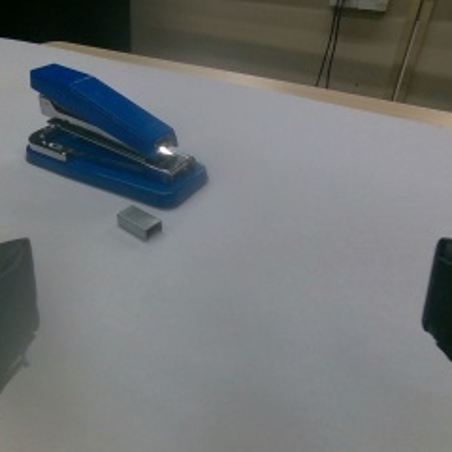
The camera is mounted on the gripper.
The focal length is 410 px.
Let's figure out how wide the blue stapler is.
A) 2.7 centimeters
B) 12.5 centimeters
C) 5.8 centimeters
C
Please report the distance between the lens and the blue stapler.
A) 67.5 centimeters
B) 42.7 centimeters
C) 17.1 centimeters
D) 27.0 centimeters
D
